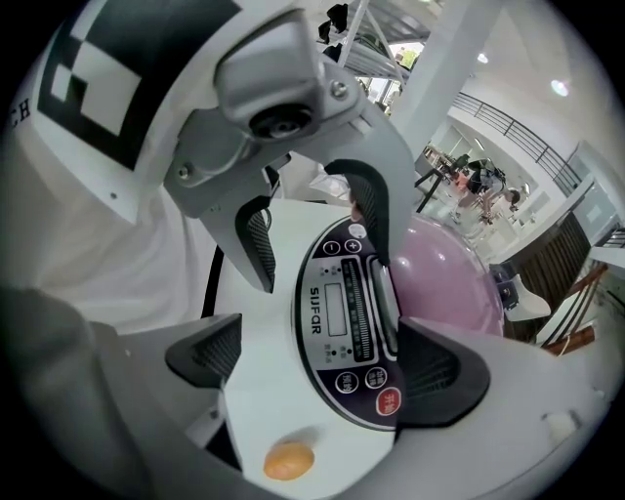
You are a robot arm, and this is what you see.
Input: does the point at (x=256, y=215) sit closer to the lens than the point at (x=329, y=140) does
Reply YES or NO.
Output: NO.
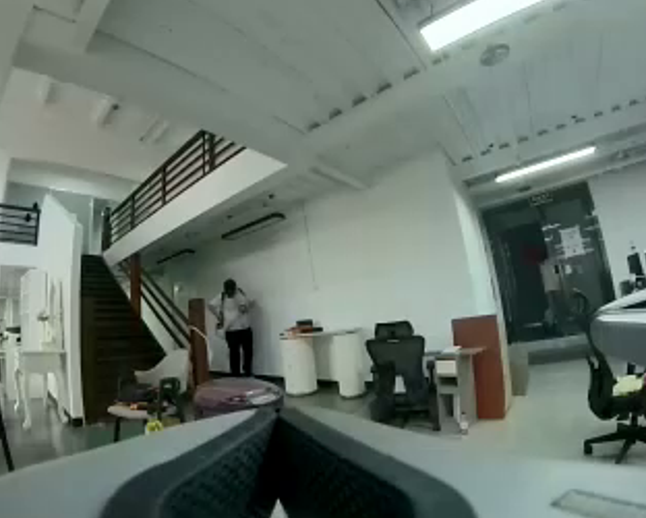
Input: does the point at (x=460, y=322) sit closer to the lens than the point at (x=516, y=185) does
Reply YES or NO.
Output: YES.
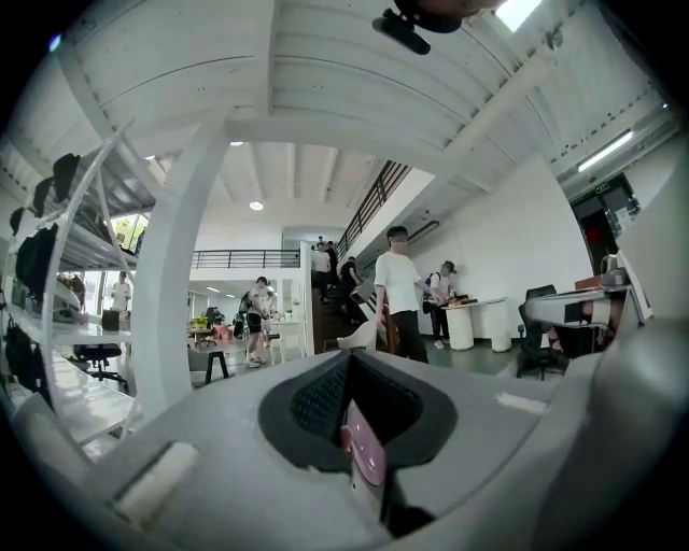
Input: does the point at (x=252, y=215) sit closer to the lens than the point at (x=380, y=150) does
Reply YES or NO.
Output: NO.
